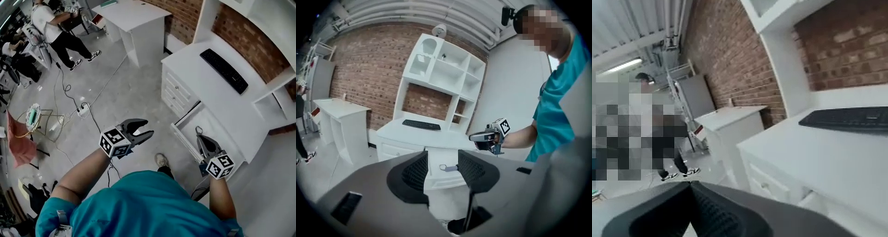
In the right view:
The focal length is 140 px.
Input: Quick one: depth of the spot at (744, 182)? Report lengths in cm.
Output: 139.9 cm
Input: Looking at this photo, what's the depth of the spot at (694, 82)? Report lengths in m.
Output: 2.537 m
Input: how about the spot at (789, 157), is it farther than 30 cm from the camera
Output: yes
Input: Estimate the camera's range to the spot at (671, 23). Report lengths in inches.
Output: 86.2 in
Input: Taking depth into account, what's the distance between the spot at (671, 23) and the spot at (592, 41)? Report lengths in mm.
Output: 1612 mm
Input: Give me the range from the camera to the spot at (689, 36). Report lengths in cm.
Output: 245.9 cm
